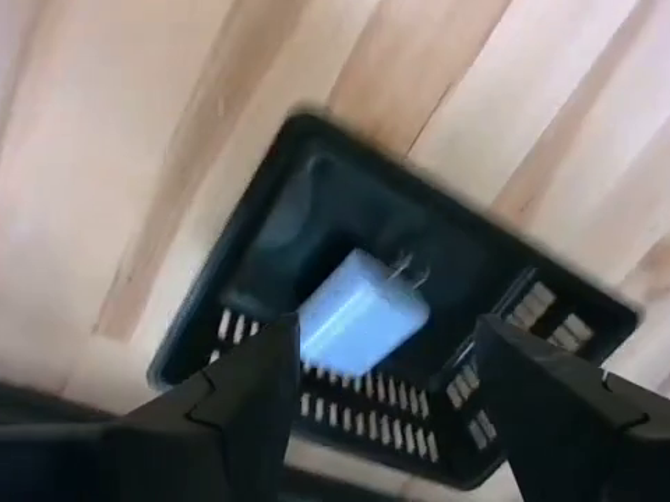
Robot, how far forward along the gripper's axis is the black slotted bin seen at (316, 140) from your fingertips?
Roughly 6.4 centimeters.
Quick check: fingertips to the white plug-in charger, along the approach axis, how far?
Roughly 6.6 centimeters.
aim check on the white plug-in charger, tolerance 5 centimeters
Yep.
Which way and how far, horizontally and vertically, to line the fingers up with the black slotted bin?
Left: 2.2 centimeters and up: 3.9 centimeters.
